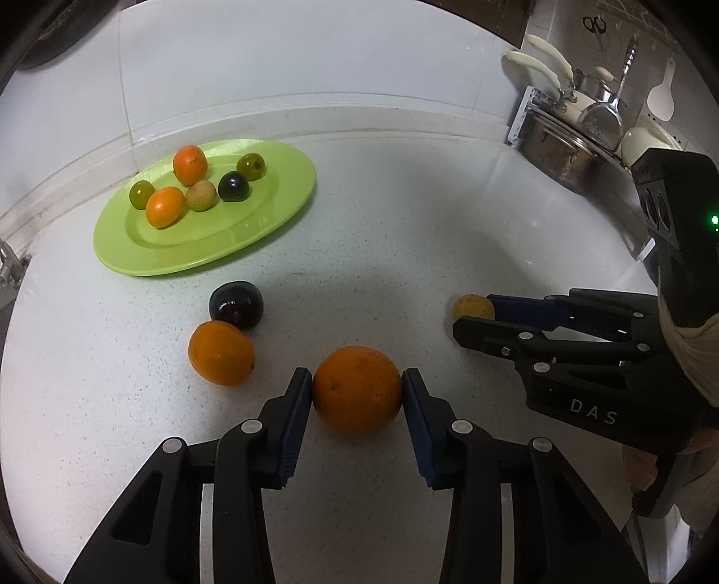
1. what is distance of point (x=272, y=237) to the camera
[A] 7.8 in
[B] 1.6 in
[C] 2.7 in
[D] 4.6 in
[A] 7.8 in
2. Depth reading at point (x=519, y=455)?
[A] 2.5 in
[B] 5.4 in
[A] 2.5 in
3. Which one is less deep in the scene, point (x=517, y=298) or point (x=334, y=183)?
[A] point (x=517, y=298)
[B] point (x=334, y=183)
[A] point (x=517, y=298)
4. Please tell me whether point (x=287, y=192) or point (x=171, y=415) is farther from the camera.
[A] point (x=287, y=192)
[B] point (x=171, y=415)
[A] point (x=287, y=192)
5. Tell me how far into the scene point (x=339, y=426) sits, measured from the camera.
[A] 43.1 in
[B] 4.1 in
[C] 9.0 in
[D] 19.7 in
[B] 4.1 in
